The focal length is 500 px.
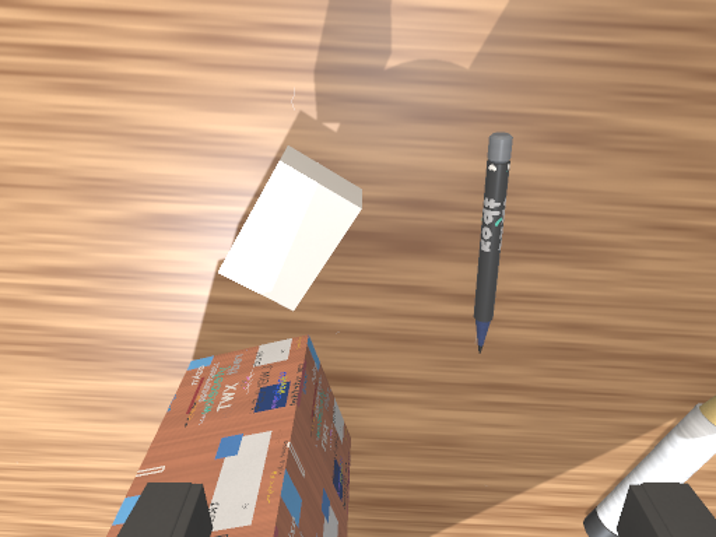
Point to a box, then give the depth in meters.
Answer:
(255, 444), 0.163 meters

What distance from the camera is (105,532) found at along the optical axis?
27.9 cm

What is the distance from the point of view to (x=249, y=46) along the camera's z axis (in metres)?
0.158

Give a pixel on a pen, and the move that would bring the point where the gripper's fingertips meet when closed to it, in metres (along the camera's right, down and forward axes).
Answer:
(491, 231), offset (0.036, -0.063, 0.073)

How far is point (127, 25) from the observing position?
15.6cm

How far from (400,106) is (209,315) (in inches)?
4.47

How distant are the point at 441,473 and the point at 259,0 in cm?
22.2

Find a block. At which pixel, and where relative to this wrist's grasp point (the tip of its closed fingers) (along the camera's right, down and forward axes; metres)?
(292,230), offset (-0.033, -0.063, 0.062)

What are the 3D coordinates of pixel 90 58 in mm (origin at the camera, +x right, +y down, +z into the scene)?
(-86, -68, 161)

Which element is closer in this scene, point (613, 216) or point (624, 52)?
point (624, 52)

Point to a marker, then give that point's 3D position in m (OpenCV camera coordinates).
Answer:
(662, 464), at (0.139, 0.090, 0.227)

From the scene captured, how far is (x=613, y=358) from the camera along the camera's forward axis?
0.215 metres

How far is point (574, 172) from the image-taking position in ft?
0.577

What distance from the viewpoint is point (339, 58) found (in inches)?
6.27

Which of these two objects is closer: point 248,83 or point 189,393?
point 248,83

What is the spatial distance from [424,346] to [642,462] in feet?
0.410

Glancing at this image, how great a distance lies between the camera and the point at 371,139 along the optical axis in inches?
6.75

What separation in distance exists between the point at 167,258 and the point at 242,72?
0.078 metres

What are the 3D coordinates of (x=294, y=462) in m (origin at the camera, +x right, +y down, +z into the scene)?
(-0.020, 0.062, 0.159)

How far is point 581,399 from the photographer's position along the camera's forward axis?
0.226m

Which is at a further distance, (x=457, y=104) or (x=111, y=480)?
(x=111, y=480)
